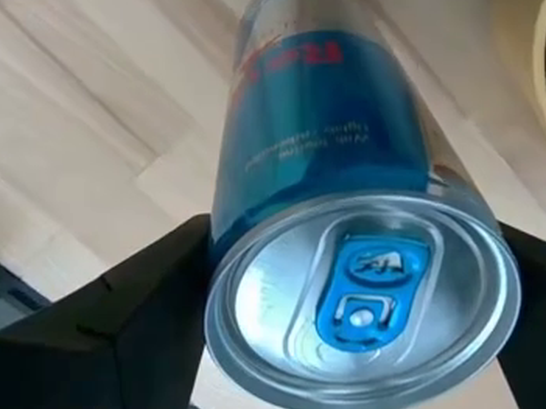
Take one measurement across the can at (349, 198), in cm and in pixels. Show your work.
True span ~ 4.4 cm
Endpoints: (216, 191), (487, 207)
Span in pixels = sqrt((487 - 216)**2 + (207 - 191)**2) = 271 px
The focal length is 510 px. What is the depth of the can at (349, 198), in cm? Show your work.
Depth = focal length * true span / span in pixels = 510 * 4.4 / 271 = 8.3 cm
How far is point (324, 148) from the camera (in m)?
0.078
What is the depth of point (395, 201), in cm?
7.2
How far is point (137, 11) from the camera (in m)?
0.210
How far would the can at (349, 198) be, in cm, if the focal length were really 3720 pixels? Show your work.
Depth = focal length * true span / span in pixels = 3720 * 4.4 / 271 = 60.4 cm
